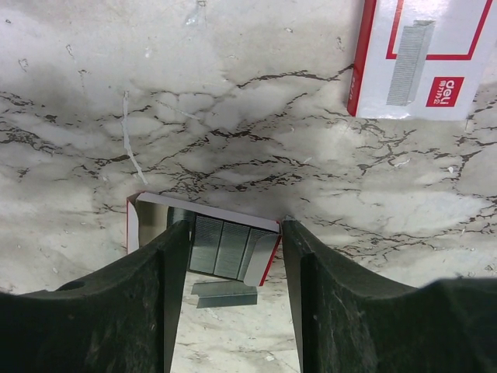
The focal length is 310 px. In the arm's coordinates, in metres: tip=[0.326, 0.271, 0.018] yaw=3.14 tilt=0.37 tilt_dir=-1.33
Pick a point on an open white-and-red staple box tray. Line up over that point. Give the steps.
Open white-and-red staple box tray: pixel (221, 245)
Going straight down, the gripper lands at: (235, 225)
Gap right in the image ≈ -0.006 m
Gap up in the image ≈ -0.007 m
Image right, in the arm's axes = (cos(yaw), sin(yaw)) = (cos(3.14), sin(3.14)) = (-1.000, 0.002)
Image up, in the arm's axes = (-sin(yaw), cos(yaw)) = (-0.002, -1.000)
Move = gap right × image right + gap up × image up = -0.006 × (-1.000, 0.002) + (-0.007) × (-0.002, -1.000) = (0.006, 0.007) m
Goal = tip + move = (0.326, 0.271) + (0.006, 0.007) = (0.332, 0.278) m
Distance to move = √(0.006² + 0.007²) = 0.009 m
Lined up before the move (within 0.02 m)? 0.009 < 0.02, so yes
